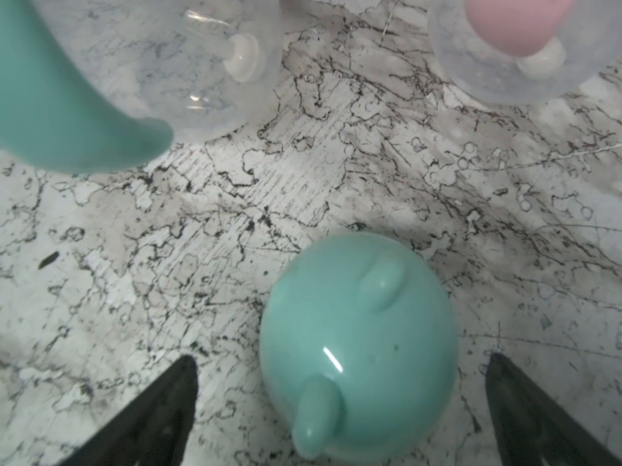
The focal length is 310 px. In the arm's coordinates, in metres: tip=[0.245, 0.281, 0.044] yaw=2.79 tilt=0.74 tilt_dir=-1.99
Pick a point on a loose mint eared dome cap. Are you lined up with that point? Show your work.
Loose mint eared dome cap: pixel (357, 348)
Going straight down, the gripper lands at: (345, 377)
Offset right in the picture ~ 0.003 m
Offset up in the picture ~ 0.011 m
Picture right, in the arm's axes = (cos(yaw), sin(yaw)) = (cos(2.79), sin(2.79)) = (-0.939, 0.344)
Picture up, in the arm's axes = (-sin(yaw), cos(yaw)) = (-0.344, -0.939)
Move = offset right * picture right + offset up * picture up = 0.003 * (-0.939, 0.344) + 0.011 * (-0.344, -0.939) = (-0.007, -0.009) m
Goal = tip + move = (0.245, 0.281) + (-0.007, -0.009) = (0.238, 0.272) m
Length of the move = sqrt((-0.007)**2 + (-0.009)**2) = 0.011 m
Lined up (within 0.02 m)? 0.011 < 0.02, so yes
